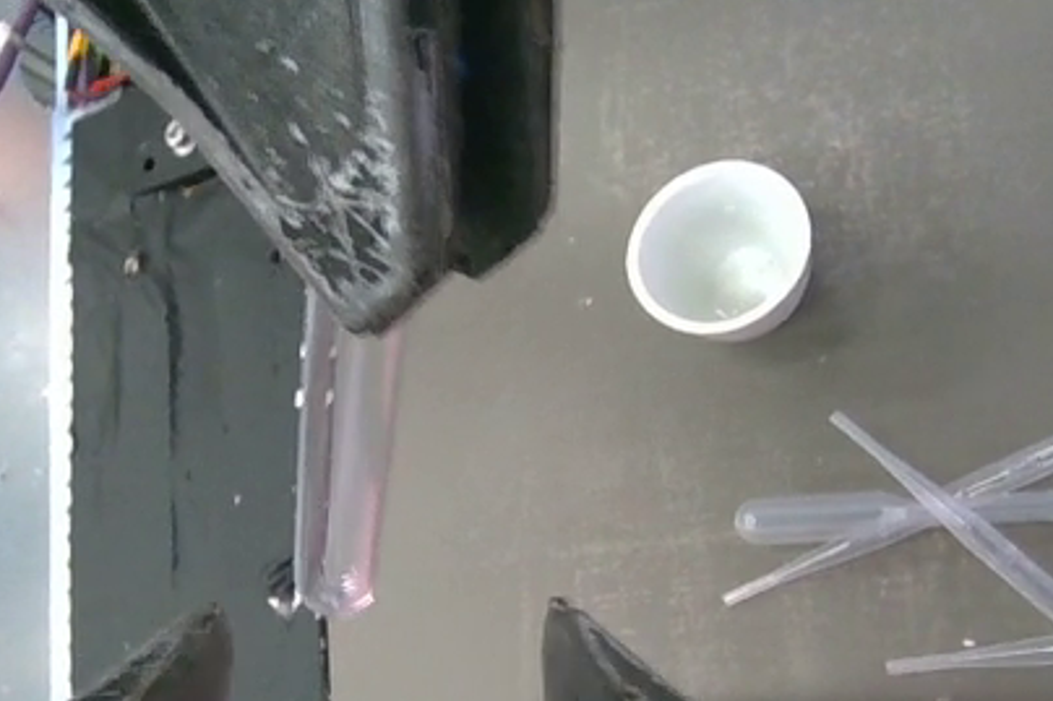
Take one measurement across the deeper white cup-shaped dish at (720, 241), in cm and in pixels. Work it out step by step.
Real span ≈ 4.6 cm
Edges: (635, 226), (810, 270)
Apparent span = √((810 - 635)² + (270 - 226)²) = 180 px
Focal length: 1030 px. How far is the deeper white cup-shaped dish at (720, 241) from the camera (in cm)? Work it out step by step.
Depth = focal length × real span / apparent span = 1030 × 4.6 / 180 = 26.3 cm
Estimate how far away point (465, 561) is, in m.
0.325
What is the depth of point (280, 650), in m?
0.354
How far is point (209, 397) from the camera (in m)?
0.382
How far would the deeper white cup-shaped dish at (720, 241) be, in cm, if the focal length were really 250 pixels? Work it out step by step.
Depth = focal length × real span / apparent span = 250 × 4.6 / 180 = 6.4 cm
